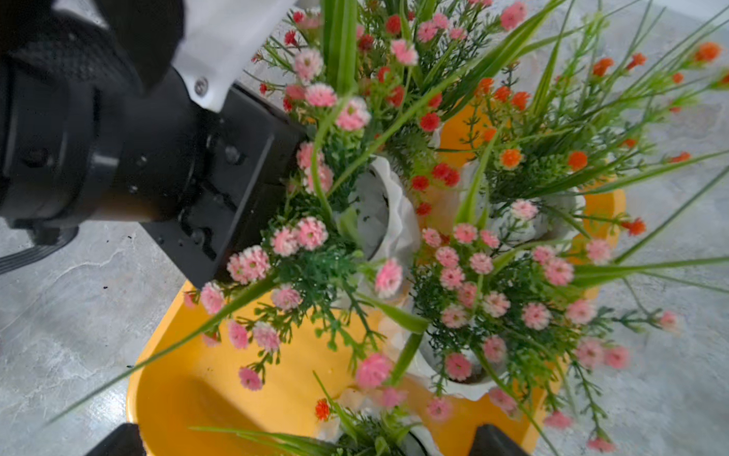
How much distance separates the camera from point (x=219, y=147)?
12.6 cm
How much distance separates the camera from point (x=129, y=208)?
11.1 cm
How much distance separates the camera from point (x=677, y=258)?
37.4 cm
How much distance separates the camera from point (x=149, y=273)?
31.7 cm
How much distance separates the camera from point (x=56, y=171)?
8.5 cm
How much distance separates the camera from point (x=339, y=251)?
13.1 cm
